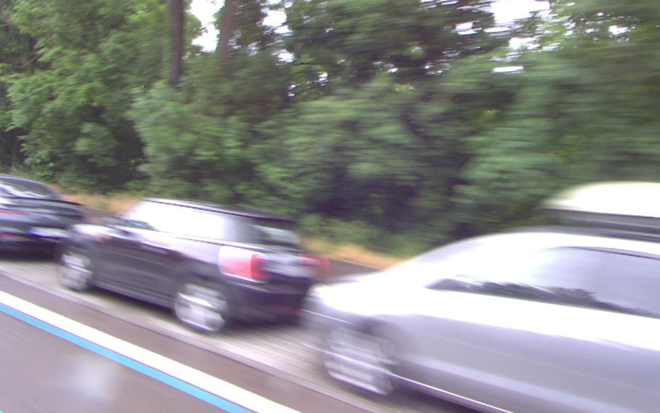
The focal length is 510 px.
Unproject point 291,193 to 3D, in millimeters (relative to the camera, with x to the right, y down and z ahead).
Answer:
(-1161, -380, 16079)

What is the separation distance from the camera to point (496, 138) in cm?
1061

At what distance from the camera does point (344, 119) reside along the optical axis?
11.0 metres

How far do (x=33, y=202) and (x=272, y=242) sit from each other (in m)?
5.37

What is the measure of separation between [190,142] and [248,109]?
3.02 m

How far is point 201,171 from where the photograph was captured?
1625 centimetres

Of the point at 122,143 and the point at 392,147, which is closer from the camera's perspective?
the point at 392,147

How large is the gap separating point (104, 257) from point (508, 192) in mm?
6853

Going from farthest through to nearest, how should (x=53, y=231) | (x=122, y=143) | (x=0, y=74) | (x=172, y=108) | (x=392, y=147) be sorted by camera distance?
(x=0, y=74), (x=122, y=143), (x=172, y=108), (x=392, y=147), (x=53, y=231)

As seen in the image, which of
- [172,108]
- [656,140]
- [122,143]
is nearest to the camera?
[656,140]

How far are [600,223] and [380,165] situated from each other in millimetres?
8434

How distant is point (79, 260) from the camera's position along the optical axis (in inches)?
282

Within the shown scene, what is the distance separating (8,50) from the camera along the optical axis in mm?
24534

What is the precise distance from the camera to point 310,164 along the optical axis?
1331 centimetres

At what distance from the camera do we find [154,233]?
23.1ft

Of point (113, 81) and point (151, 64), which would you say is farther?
point (113, 81)

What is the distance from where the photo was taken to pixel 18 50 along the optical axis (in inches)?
987

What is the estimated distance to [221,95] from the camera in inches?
683

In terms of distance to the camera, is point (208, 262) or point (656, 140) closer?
point (208, 262)

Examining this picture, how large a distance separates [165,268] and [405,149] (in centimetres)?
664

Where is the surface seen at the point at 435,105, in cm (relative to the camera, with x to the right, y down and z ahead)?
(242, -220, 1145)

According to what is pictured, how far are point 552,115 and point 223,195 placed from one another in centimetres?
1034

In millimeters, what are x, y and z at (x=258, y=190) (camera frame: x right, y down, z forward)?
(-2247, -465, 16634)
